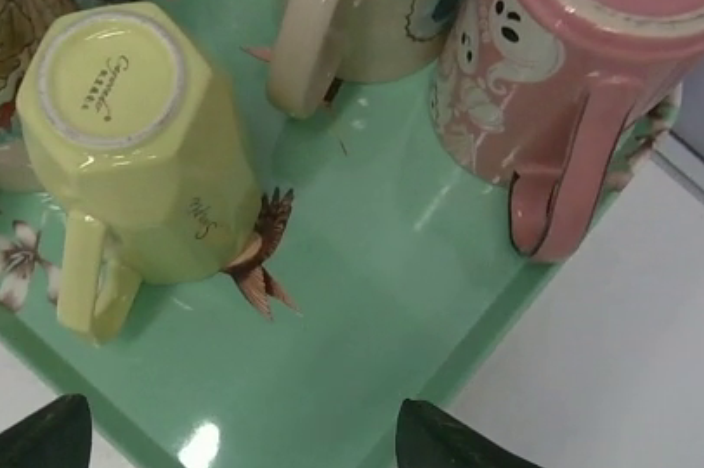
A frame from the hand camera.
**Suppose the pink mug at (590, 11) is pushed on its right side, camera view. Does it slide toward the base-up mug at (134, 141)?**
Yes.

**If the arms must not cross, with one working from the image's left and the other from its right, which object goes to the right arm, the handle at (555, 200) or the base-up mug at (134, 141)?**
The handle.

